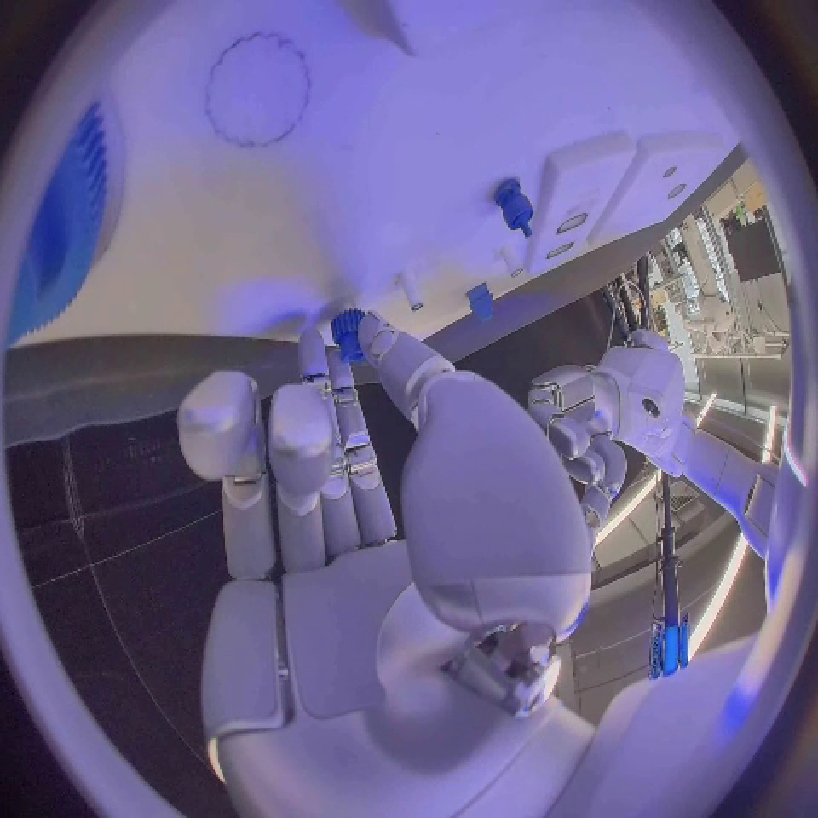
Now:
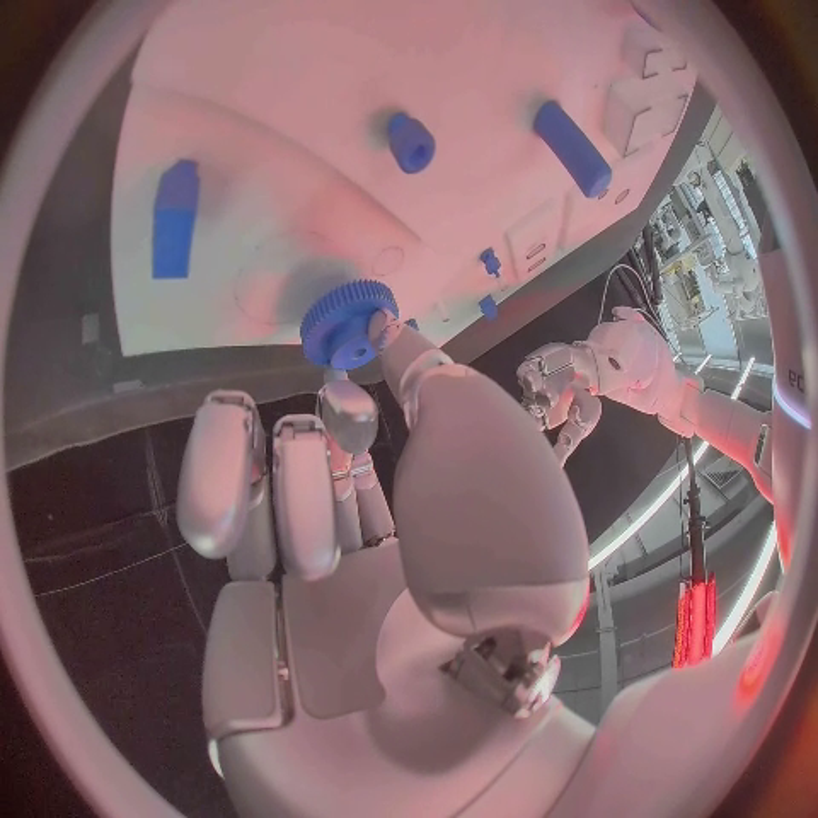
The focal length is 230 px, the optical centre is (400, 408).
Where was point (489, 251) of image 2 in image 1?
[515, 184]
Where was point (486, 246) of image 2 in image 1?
[513, 173]
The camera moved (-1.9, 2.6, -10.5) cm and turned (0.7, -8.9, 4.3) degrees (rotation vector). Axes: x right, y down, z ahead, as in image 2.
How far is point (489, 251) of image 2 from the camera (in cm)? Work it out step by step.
Same point in image 1: (515, 184)
Lens distortion: too large to triangulate
Depth ≈ 17.6 cm
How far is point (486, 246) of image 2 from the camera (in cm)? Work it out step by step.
Same point in image 1: (513, 173)
Lens distortion: too large to triangulate
Depth ≈ 17.1 cm
